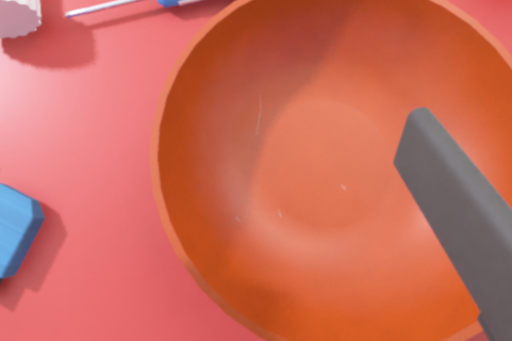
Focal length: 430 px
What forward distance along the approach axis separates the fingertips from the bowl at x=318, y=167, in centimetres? Something like 5.5 centimetres.
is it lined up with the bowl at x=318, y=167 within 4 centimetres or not no
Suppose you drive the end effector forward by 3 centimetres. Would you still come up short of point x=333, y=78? yes
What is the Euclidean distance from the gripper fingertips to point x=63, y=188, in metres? Around 0.114 metres to point x=63, y=188.
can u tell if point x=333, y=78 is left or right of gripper Right, no doubt.
